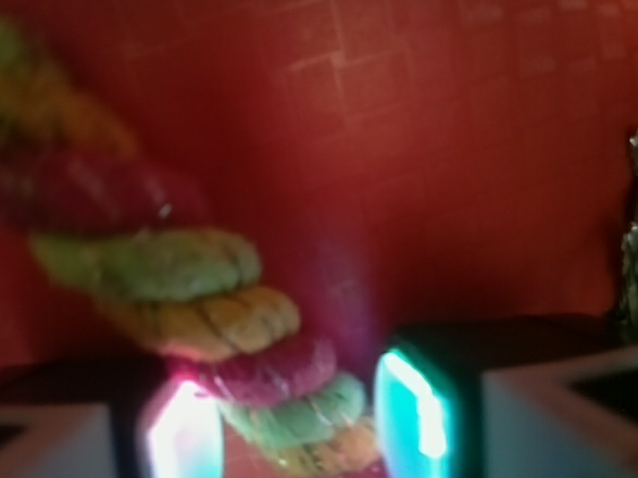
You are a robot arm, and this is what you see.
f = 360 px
Query: What's the distance from my viewpoint to the tray at column 453, row 149, in centimeters?
Result: Close to 5.6 cm.
Query: Guess how far the spot at pixel column 211, row 178 is from the lens. Give it in centimeters.
Result: It's roughly 5.1 cm from the lens.
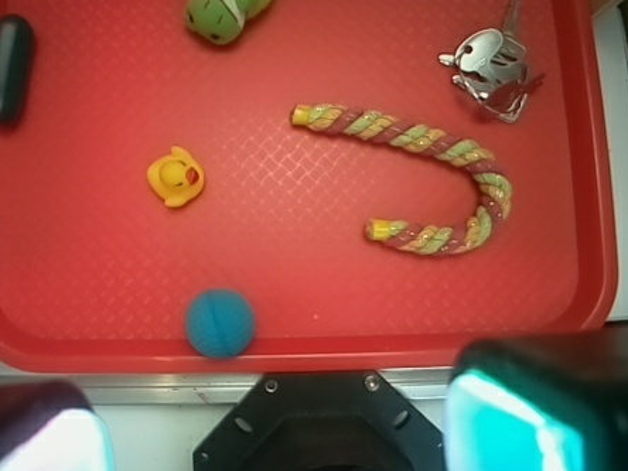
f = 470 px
Query: What's the distance from my viewpoint to the spot at pixel column 386, row 273, in centimeters?
Result: Close to 29.9 cm.
Query: Guess how far the spot at pixel column 62, row 0 is from the lens. Give it in centimeters.
Result: It's roughly 30.1 cm from the lens.
